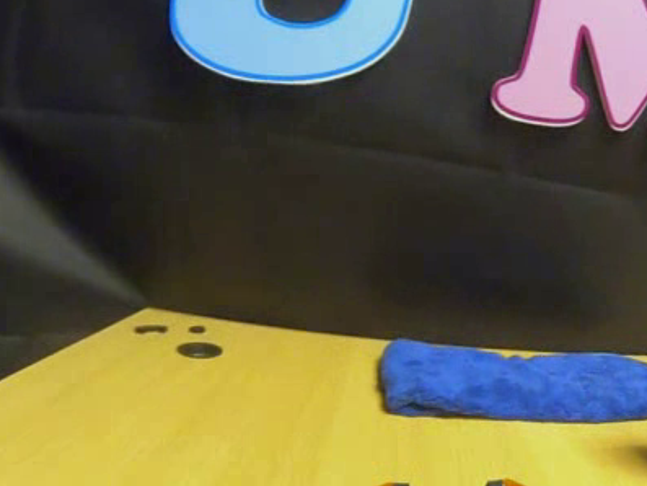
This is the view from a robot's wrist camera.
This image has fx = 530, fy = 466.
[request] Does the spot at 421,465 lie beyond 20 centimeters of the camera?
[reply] Yep
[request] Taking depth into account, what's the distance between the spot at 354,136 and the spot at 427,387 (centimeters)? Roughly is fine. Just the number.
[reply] 34
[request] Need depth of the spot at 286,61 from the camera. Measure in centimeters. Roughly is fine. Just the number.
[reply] 58
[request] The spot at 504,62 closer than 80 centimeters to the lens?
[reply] Yep
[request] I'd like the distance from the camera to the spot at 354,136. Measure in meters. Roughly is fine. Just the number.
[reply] 0.61
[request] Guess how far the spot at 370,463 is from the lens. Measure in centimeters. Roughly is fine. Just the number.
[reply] 38
